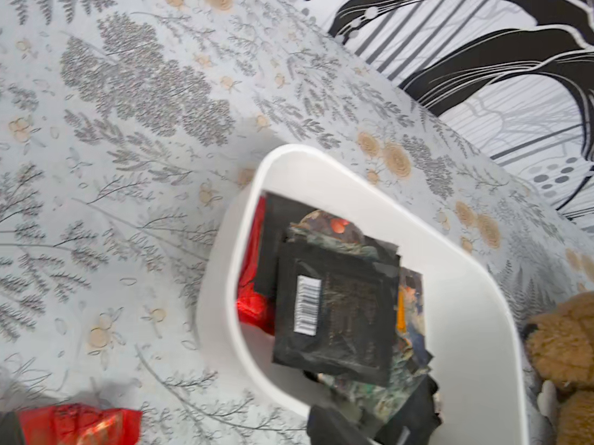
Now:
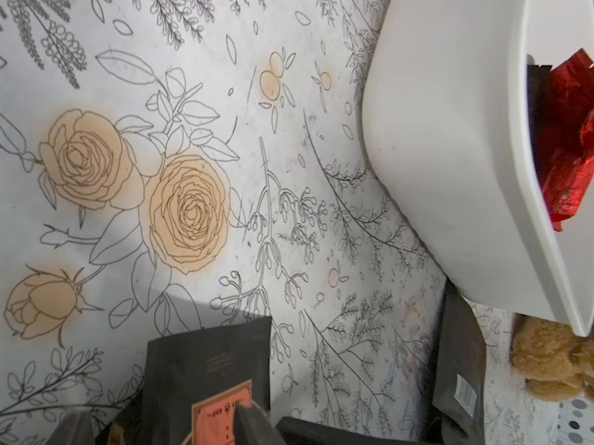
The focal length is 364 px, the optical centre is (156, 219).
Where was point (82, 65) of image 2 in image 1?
out of view
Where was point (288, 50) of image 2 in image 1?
[116, 307]
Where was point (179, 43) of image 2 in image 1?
[17, 336]
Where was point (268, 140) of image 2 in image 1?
[100, 376]
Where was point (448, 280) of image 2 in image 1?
out of view
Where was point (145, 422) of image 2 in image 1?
out of view
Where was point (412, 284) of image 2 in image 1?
out of view
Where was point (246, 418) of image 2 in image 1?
on the gripper
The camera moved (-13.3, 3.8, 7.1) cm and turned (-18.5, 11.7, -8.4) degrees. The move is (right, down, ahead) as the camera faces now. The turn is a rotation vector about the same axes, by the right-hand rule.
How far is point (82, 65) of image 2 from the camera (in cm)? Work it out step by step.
Match in image 1: out of view, so can't triangulate
Depth ≈ 10.5 cm
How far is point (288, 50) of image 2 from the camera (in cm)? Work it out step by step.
Match in image 1: (116, 307)
Lens distortion: small, but non-square pixels can throw off triangulation
Depth ≈ 15.8 cm
